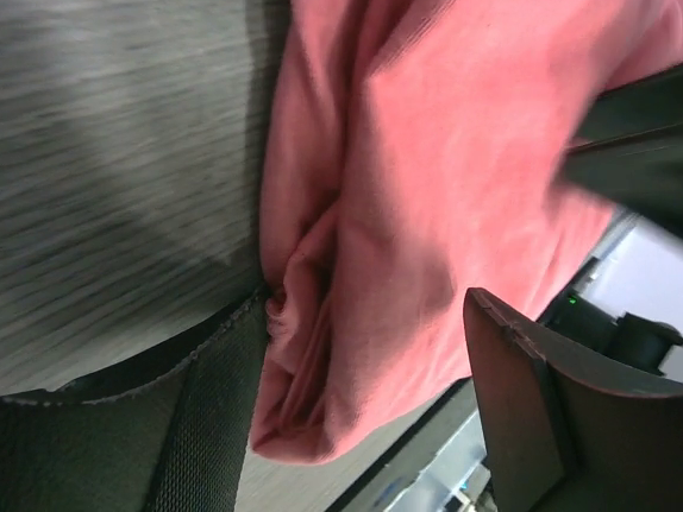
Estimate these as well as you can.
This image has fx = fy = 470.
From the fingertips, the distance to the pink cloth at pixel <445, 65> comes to 7.0 centimeters.
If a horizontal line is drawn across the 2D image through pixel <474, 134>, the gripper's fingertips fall below it.
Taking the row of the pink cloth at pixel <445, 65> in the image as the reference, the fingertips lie below it.
